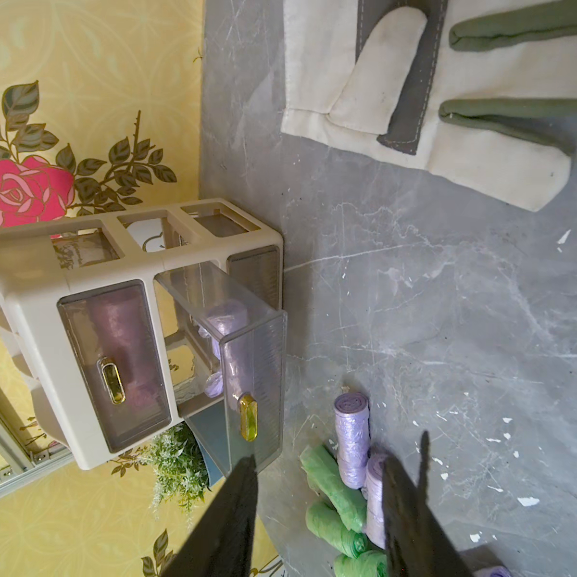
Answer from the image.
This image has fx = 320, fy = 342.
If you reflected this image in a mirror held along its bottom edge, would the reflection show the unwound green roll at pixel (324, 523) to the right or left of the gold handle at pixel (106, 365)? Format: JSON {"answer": "right"}
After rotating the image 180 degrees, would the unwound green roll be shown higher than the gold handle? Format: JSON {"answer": "yes"}
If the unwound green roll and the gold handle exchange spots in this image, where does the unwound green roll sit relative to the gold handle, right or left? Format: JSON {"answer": "left"}
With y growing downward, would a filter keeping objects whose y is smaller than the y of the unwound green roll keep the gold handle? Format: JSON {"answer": "yes"}
